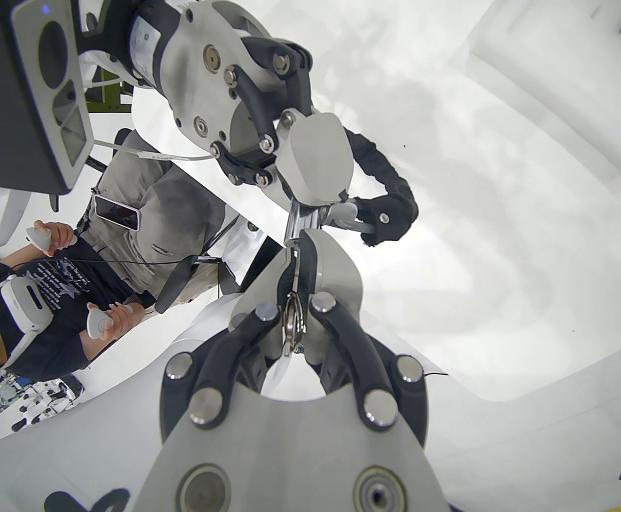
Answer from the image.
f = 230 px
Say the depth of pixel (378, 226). Pixel (378, 226) has a depth from the camera of 14.7 centimetres.
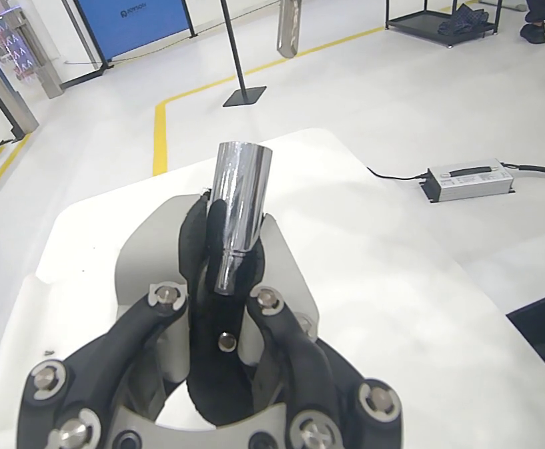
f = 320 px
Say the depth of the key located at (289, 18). The key located at (289, 18) has a depth from the camera of 11.2 centimetres.
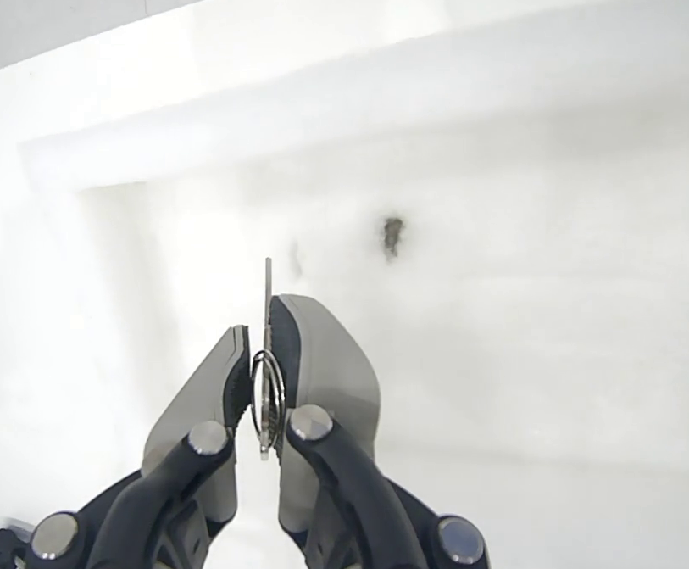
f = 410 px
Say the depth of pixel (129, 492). Pixel (129, 492) has a depth from the camera of 6.6 centimetres.
